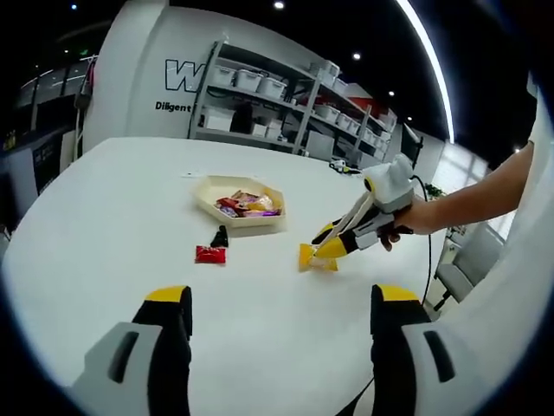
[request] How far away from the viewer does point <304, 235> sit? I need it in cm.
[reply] 38.5 centimetres
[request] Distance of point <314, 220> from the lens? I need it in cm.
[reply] 46.3 centimetres
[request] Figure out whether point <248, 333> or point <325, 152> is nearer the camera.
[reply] point <248, 333>
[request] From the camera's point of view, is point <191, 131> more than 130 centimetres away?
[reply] yes
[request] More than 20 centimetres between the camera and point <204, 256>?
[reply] yes
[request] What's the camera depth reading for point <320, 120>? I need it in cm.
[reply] 262.6 centimetres
